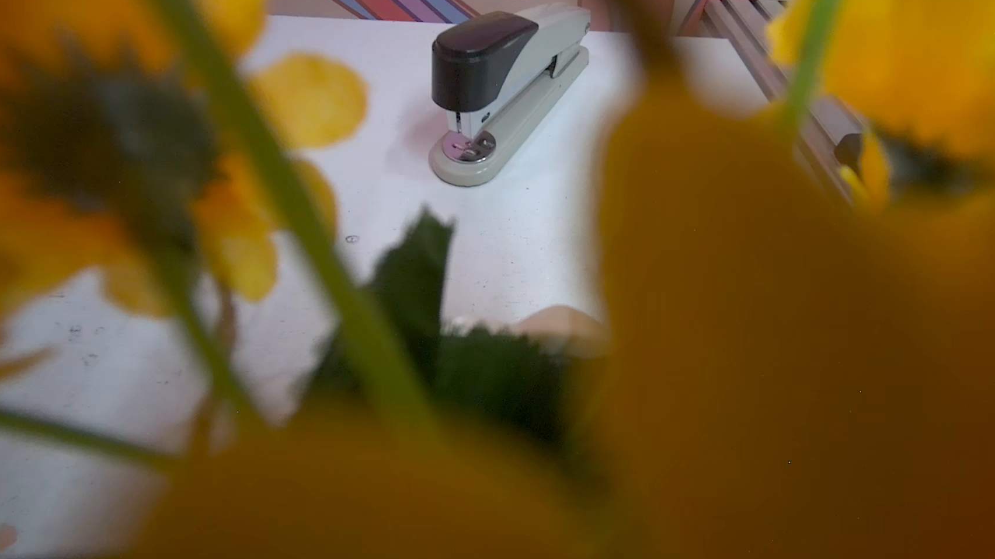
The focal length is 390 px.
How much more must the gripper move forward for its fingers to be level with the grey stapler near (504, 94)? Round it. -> Approx. 15 centimetres
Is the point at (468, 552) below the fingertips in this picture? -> Yes
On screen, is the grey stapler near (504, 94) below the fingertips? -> No
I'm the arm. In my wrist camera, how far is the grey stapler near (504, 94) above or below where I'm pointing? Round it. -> 7 centimetres up
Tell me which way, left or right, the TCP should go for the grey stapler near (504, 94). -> Left
